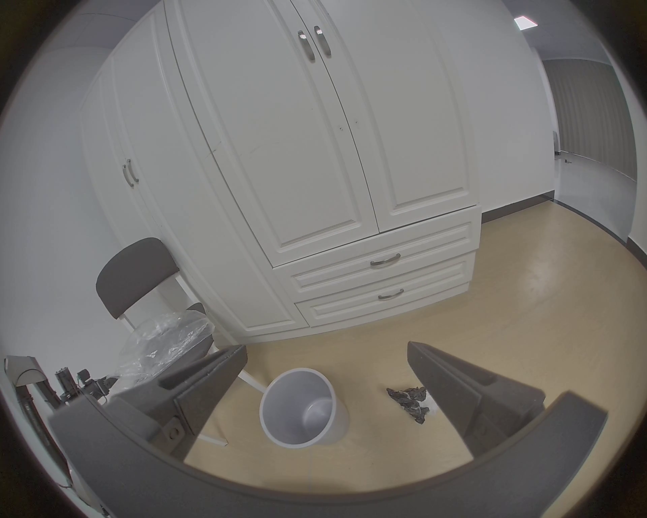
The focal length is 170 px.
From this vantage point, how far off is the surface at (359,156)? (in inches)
17.3 in
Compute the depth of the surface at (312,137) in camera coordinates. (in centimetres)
41.4 cm
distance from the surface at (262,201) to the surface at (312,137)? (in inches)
9.4 in
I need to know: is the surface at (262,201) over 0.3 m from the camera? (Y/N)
Y
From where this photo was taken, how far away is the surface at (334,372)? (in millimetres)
649 mm
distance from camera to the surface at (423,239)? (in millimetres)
549 mm
